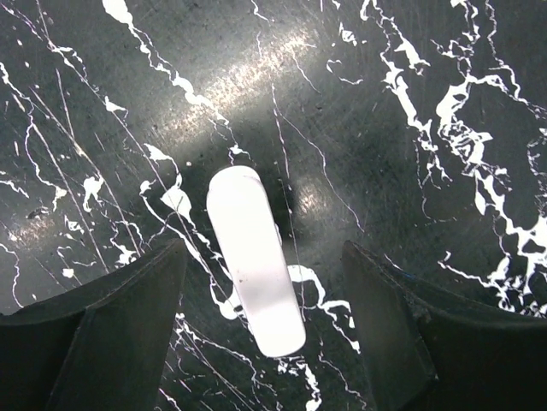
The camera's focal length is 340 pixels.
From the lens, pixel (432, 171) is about 20.8 centimeters away.
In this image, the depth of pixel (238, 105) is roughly 18.8 centimeters.
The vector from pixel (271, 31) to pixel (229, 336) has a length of 18.7 centimeters.
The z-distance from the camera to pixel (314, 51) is 18.5 centimeters.
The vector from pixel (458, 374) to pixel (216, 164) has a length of 15.7 centimeters.
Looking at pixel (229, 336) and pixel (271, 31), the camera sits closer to pixel (271, 31).
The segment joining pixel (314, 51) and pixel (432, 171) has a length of 10.2 centimeters.
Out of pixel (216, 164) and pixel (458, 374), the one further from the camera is pixel (216, 164).
